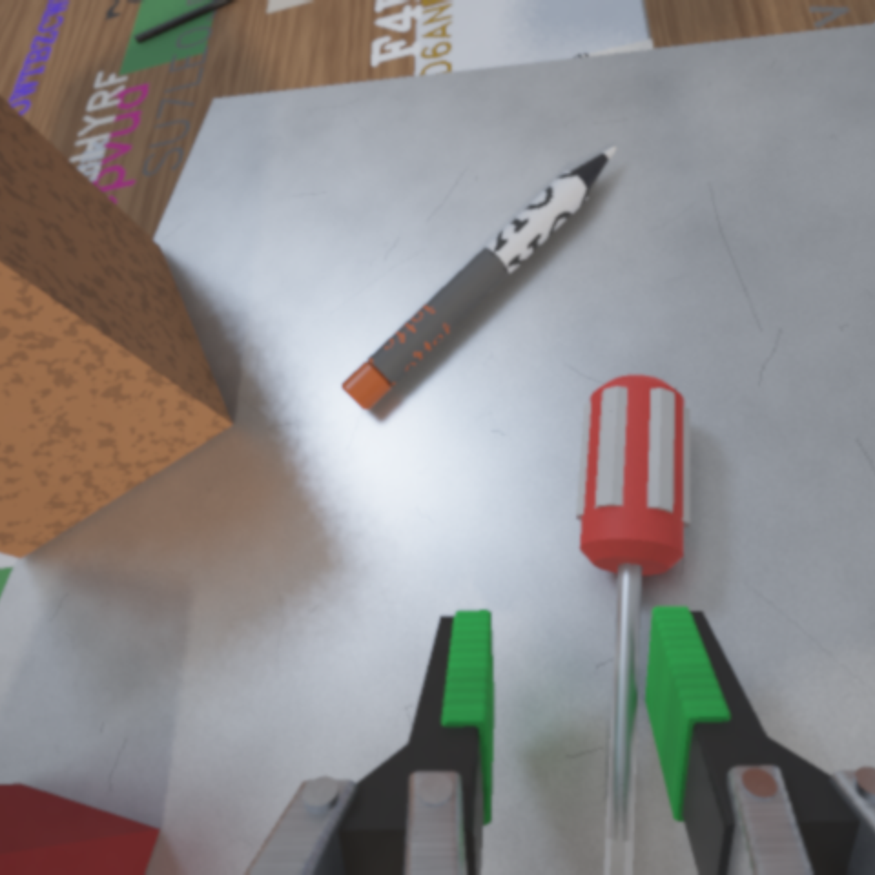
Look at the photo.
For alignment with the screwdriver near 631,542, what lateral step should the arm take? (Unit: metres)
right: 0.013 metres
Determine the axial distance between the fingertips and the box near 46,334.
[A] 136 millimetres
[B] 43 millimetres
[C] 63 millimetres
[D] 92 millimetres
B
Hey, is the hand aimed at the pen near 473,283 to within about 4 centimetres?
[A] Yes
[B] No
B
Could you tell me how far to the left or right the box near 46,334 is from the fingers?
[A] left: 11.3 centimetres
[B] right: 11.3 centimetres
A
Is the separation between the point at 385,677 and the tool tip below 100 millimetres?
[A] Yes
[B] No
A
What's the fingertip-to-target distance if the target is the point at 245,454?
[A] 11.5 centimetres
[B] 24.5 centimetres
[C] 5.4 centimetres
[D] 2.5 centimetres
A
